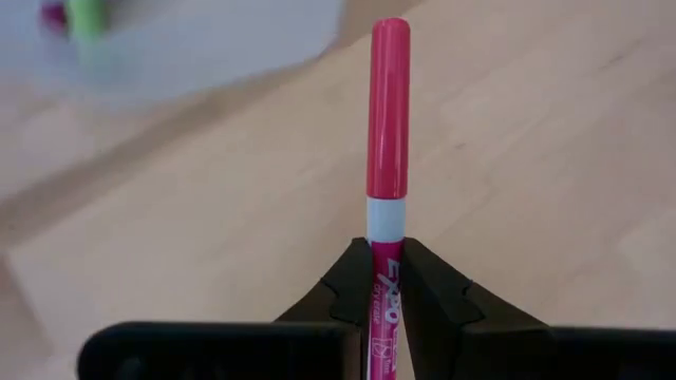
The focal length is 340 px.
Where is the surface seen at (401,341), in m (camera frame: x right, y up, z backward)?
(0.014, -0.034, -0.078)

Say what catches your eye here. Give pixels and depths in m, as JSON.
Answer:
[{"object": "pink cap", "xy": [390, 106], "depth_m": 0.086}]

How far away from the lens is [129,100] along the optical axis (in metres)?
0.144

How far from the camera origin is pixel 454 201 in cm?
14.8

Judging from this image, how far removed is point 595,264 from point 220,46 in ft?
0.626

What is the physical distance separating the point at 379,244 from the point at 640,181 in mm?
143

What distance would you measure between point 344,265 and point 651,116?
0.174 m

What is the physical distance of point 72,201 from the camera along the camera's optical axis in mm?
137

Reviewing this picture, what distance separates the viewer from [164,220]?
139 mm

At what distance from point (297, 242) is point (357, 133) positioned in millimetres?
53

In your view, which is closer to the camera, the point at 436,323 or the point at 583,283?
the point at 436,323

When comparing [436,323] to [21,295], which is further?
[21,295]

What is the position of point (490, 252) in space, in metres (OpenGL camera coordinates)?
(0.064, -0.025, -0.146)

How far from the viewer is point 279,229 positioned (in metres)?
0.142

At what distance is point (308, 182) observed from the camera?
145mm

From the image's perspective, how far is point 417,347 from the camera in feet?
0.222

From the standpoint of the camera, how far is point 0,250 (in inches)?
5.23
